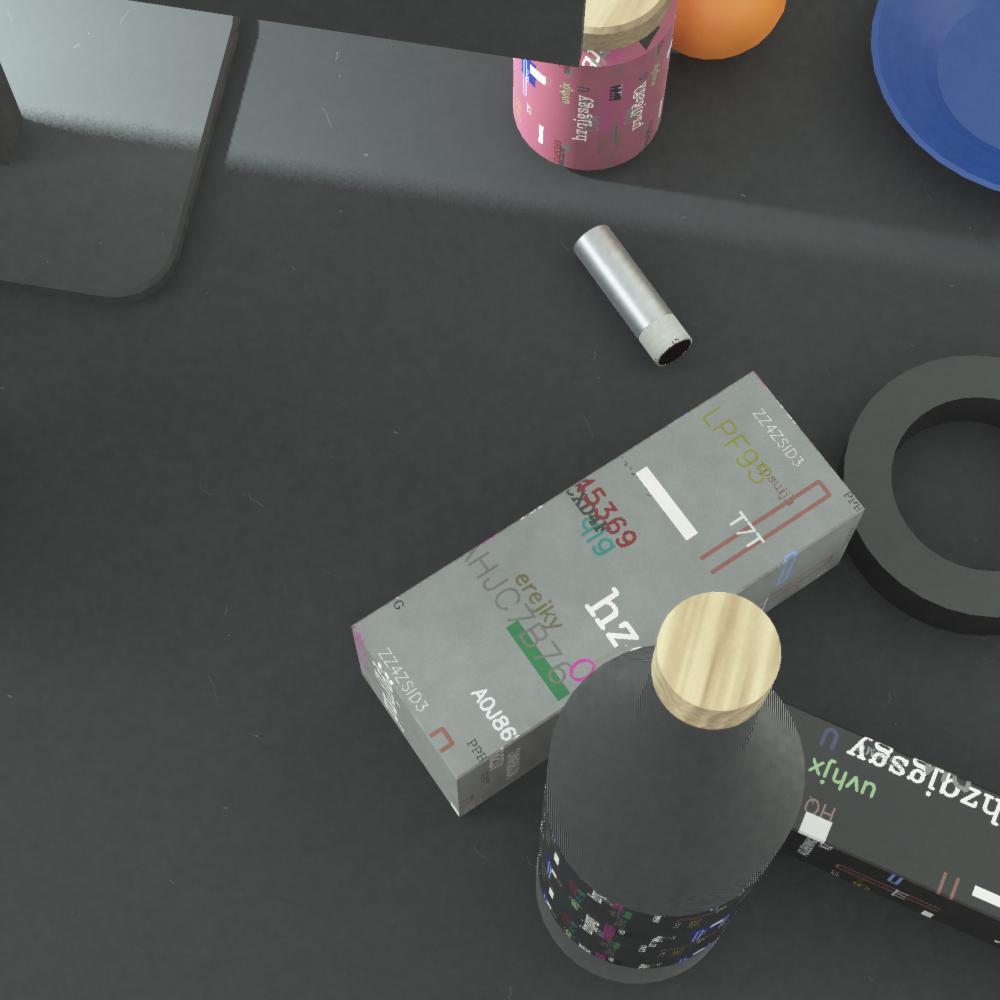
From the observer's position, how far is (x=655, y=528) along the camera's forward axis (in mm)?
731

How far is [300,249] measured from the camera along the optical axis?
846 mm

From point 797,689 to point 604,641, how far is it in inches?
4.03

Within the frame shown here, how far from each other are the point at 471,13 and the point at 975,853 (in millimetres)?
366

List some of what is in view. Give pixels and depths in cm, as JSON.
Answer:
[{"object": "bottle", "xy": [668, 793], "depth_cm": 52.5}, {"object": "box", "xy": [600, 583], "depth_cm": 72.3}]

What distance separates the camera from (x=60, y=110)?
86.1 cm

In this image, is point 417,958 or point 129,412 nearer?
point 417,958

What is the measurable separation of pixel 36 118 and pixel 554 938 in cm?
42.5

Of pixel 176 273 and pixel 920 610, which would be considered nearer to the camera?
pixel 920 610

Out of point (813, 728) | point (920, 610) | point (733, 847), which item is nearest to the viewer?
point (733, 847)

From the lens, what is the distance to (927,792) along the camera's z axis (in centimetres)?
71.8

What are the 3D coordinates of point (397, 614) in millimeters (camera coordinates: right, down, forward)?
(-38, 43, 718)

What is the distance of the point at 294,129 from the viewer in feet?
2.85

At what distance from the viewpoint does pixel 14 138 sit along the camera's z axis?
0.85m

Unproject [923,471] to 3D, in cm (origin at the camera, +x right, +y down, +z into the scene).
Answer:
(17.7, -1.2, 80.8)

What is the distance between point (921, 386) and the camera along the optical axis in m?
0.80

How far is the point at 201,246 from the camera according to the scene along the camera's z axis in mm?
847

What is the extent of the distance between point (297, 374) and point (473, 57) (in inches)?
6.96
